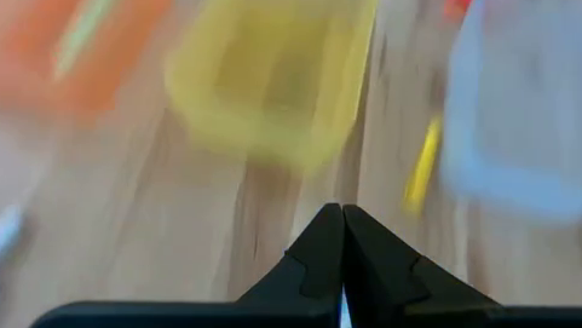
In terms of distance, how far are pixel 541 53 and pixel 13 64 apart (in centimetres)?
45.9

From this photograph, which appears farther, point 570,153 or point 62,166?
point 570,153

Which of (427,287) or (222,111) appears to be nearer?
(427,287)

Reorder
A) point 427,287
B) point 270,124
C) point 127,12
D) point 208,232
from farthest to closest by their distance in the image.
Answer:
point 127,12 → point 208,232 → point 270,124 → point 427,287

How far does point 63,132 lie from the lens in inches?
11.72

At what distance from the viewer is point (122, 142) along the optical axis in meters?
0.299

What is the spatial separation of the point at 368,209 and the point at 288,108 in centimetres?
10.7

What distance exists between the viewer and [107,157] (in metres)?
0.292

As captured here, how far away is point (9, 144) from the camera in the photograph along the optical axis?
0.947 ft

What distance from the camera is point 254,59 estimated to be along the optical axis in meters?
0.349

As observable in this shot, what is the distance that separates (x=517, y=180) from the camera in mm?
261

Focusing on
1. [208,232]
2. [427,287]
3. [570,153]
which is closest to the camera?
[427,287]

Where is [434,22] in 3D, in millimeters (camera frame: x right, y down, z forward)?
(151, -148, 400)

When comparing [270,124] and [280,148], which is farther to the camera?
[280,148]

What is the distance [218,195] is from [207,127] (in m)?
0.049

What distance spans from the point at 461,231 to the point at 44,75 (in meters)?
0.306

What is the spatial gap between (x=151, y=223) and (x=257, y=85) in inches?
5.57

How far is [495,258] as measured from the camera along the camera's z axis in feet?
0.933

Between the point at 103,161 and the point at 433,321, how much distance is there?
0.940ft

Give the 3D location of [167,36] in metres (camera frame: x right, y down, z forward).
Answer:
(-0.109, -0.113, 0.352)

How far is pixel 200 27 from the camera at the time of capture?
28.7cm

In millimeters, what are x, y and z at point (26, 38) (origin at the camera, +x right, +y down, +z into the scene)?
(-221, -105, 335)

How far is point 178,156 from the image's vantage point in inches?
11.71
